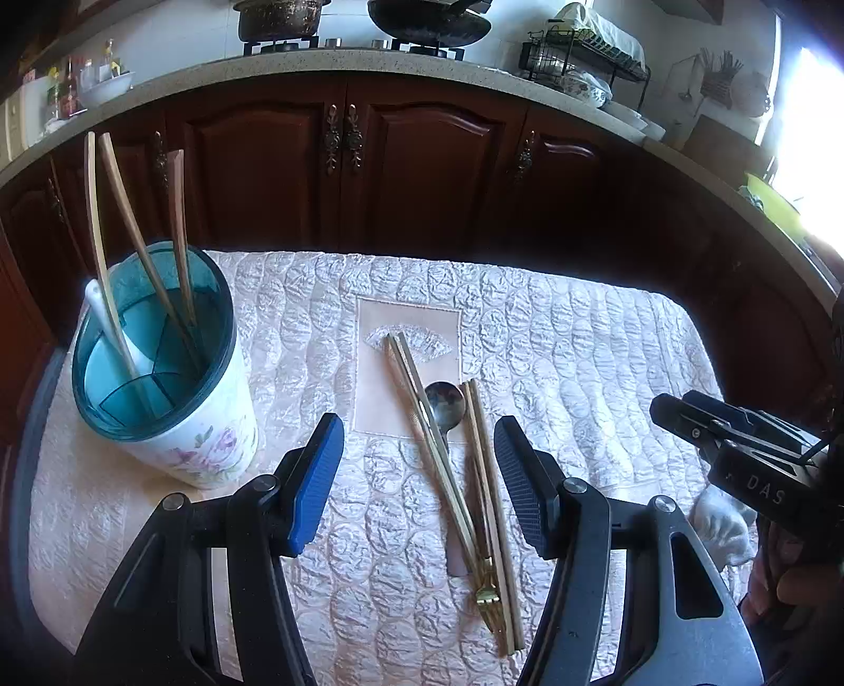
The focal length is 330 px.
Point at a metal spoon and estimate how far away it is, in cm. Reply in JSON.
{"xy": [447, 401], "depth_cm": 26.3}
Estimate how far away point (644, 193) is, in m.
0.66
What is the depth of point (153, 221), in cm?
54.9
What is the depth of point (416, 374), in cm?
28.0
